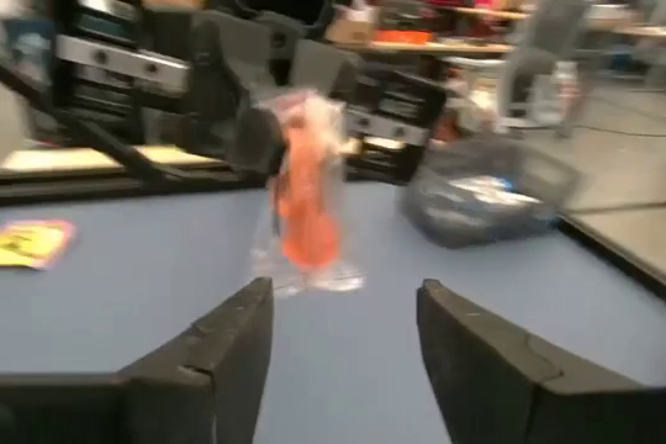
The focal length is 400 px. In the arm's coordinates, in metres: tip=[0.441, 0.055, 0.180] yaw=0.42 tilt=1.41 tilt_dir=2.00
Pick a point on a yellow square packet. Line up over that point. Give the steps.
Yellow square packet: pixel (27, 244)
Spot straight below the gripper: below the image
Offset right in the image ≈ -0.303 m
Offset up in the image ≈ 0.253 m
Image right, in the arm's axes = (cos(yaw), sin(yaw)) = (cos(0.42), sin(0.42)) = (0.913, 0.408)
Image up, in the arm's axes = (-sin(yaw), cos(yaw)) = (-0.408, 0.913)
Move = offset right × image right + offset up × image up = -0.303 × (0.913, 0.408) + 0.253 × (-0.408, 0.913) = (-0.380, 0.107) m
Target = tip + move = (0.441, 0.055) + (-0.380, 0.107) = (0.061, 0.162) m
Length of the move = √((-0.380)² + 0.107²) = 0.395 m
Lined up before the move (within 0.02 m)? 0.395 ≥ 0.02, so no
